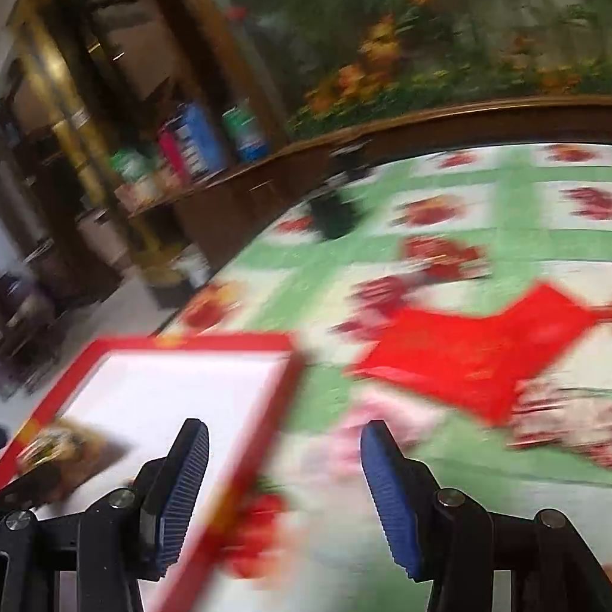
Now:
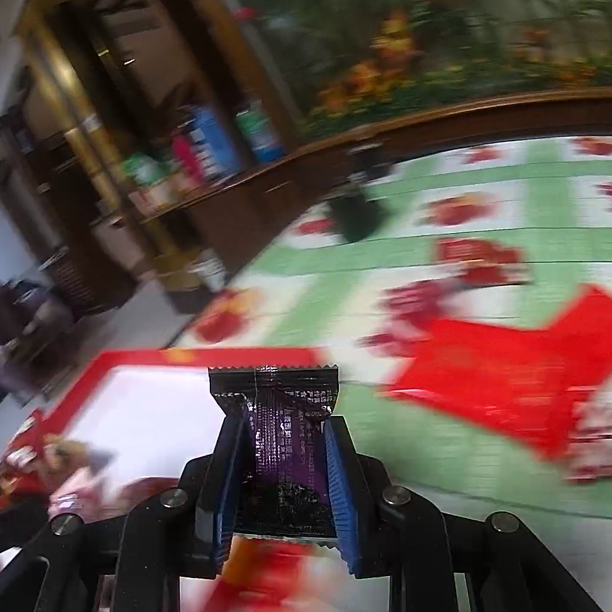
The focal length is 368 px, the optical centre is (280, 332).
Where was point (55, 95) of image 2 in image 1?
[44, 88]
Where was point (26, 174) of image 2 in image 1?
[13, 166]
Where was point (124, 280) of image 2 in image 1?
[107, 274]
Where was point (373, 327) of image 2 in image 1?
[345, 316]
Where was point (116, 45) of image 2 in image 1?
[107, 39]
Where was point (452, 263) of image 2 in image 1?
[418, 259]
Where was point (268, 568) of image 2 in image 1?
[247, 524]
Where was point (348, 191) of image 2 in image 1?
[328, 191]
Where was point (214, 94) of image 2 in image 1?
[202, 92]
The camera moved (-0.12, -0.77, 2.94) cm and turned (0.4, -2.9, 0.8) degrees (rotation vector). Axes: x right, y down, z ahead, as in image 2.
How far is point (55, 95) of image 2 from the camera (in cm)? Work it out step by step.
Same point in image 1: (44, 88)
Lens distortion: too large to triangulate
Depth by eye ≈ 164.0 cm
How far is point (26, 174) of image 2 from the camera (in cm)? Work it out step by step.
Same point in image 1: (13, 166)
Lens distortion: too large to triangulate
Depth by eye ≈ 274.1 cm
